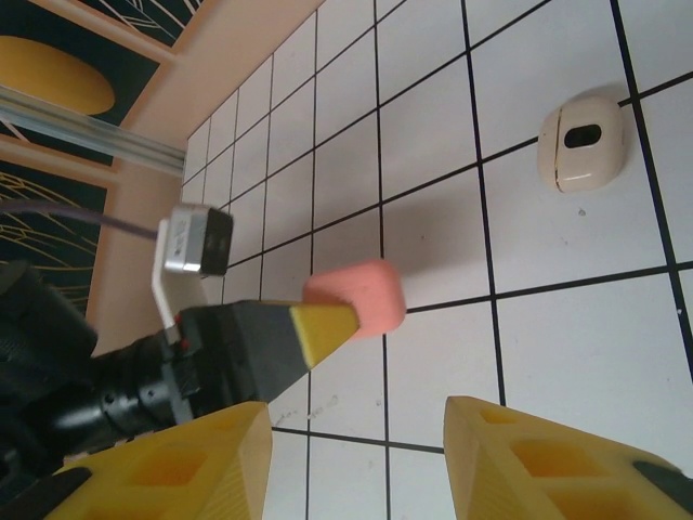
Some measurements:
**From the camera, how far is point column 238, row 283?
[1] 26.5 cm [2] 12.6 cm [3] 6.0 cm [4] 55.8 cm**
[4] 55.8 cm

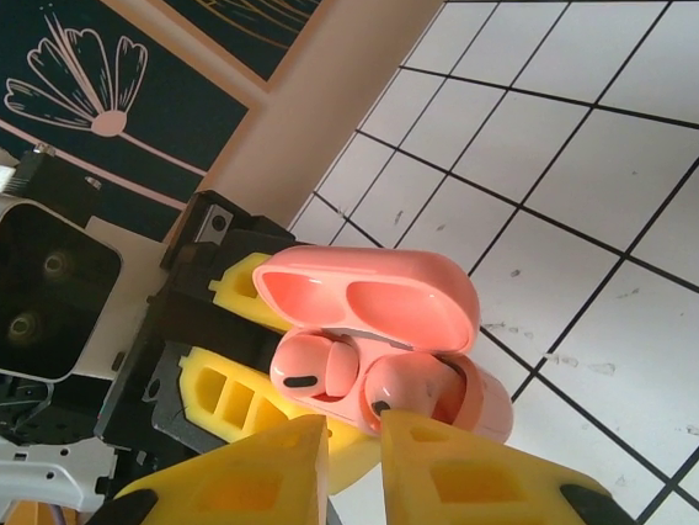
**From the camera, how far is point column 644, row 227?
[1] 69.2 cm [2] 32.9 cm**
[2] 32.9 cm

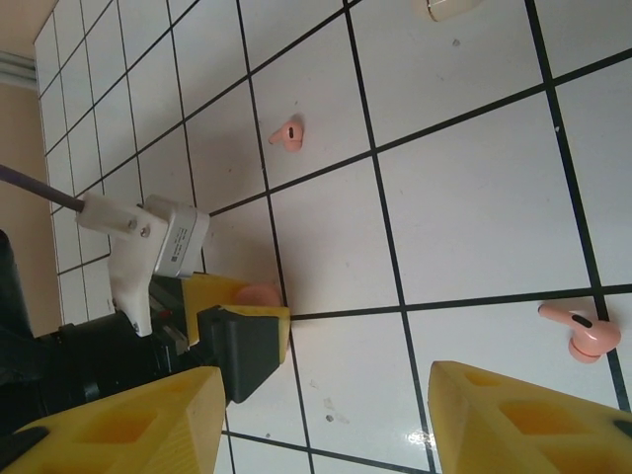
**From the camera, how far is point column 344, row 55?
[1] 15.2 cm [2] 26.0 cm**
[2] 26.0 cm

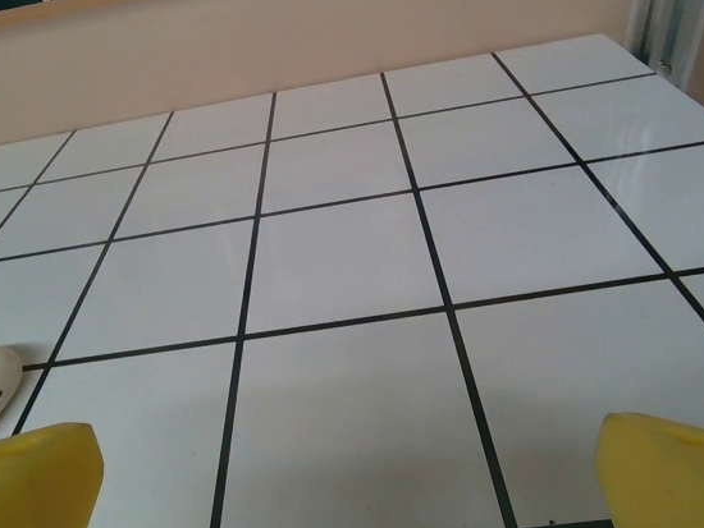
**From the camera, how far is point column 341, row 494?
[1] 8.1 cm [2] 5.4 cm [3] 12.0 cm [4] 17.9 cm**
[4] 17.9 cm

